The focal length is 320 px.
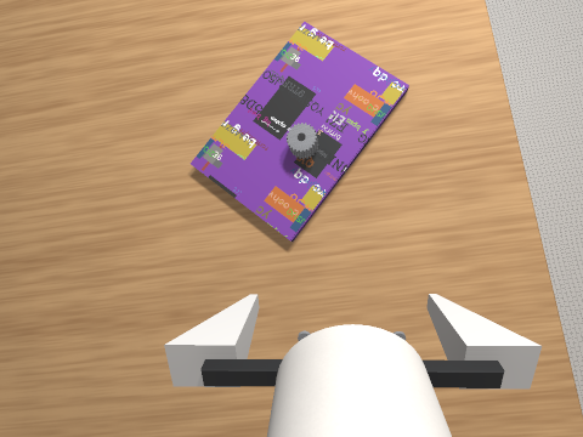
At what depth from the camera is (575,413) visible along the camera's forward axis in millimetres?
234

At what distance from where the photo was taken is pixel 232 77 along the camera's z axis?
0.330m

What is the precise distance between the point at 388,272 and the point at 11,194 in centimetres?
38.4

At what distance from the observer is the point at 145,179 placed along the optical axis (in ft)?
1.075

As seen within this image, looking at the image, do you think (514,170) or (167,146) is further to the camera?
(167,146)

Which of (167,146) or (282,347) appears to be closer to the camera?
(282,347)

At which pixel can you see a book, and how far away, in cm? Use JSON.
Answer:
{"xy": [286, 98], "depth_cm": 30.5}

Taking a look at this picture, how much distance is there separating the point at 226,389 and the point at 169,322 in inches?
3.08

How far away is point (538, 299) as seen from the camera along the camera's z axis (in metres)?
0.251

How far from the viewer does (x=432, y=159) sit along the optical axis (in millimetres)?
283

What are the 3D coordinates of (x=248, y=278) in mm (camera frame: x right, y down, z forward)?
(-38, 55, 294)

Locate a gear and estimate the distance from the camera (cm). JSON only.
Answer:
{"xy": [305, 146], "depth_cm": 27.5}

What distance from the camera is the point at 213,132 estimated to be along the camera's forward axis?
323mm

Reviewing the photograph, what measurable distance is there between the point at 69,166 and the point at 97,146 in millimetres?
35

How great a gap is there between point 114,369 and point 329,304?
203 millimetres

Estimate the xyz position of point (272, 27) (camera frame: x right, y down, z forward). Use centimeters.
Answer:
(-1.8, -19.6, 33.1)

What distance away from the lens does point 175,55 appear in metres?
0.345

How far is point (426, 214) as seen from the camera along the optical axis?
0.276 m
